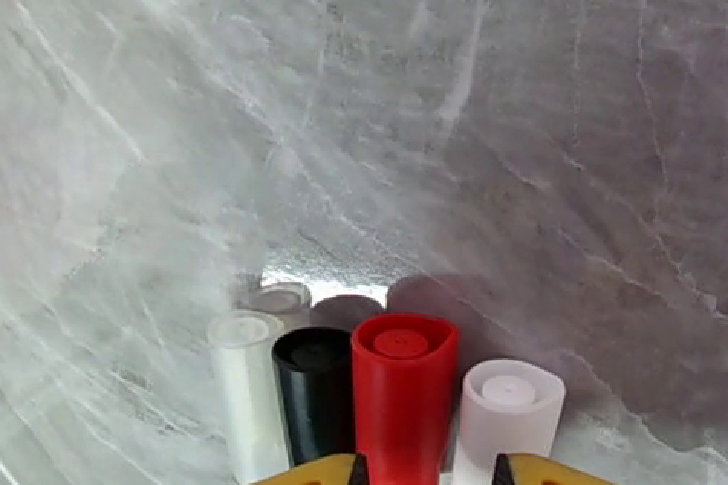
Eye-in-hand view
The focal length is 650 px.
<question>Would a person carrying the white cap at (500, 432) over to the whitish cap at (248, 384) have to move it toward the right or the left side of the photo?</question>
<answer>Left.</answer>
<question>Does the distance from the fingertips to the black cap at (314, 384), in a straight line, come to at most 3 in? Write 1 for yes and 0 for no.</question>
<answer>1</answer>
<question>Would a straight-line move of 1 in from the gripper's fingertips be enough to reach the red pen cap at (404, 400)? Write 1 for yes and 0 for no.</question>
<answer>1</answer>
